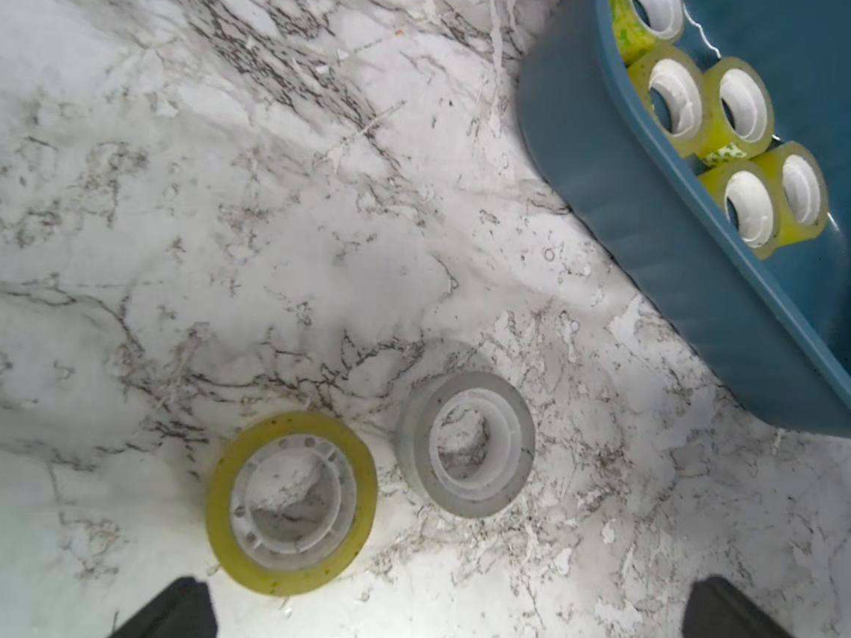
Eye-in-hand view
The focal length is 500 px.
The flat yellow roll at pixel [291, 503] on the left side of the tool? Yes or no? Yes
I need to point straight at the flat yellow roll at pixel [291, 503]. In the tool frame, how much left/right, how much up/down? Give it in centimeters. Left: 4.6 cm and down: 3.2 cm
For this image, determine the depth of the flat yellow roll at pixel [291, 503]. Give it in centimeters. Roughly 15.7 cm
